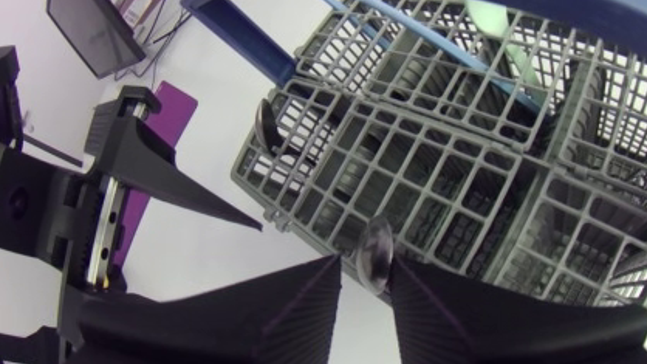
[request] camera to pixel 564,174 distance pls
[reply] ~3.9 in
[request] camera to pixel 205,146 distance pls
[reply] ~19.1 in
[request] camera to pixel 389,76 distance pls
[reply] ~6.6 in
